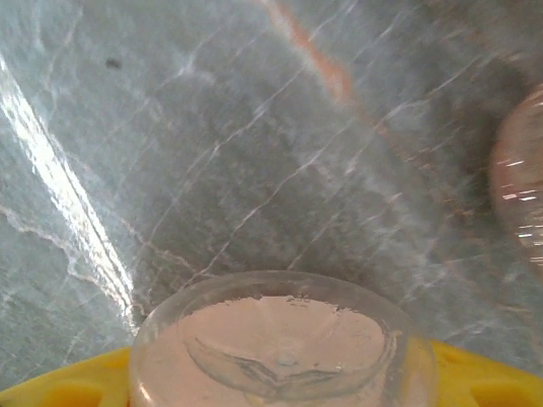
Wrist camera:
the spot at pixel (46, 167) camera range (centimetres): 10.2
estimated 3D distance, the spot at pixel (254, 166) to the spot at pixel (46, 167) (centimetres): 5.3
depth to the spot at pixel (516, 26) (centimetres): 10.2
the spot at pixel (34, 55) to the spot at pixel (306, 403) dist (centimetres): 9.8
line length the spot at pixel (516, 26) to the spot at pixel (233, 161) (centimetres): 8.3
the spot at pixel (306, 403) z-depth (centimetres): 6.2
